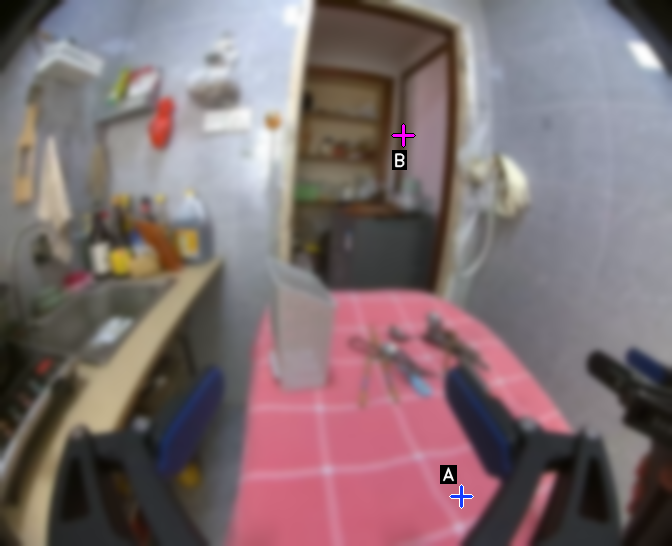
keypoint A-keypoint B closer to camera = keypoint A
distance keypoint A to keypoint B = 2201 mm
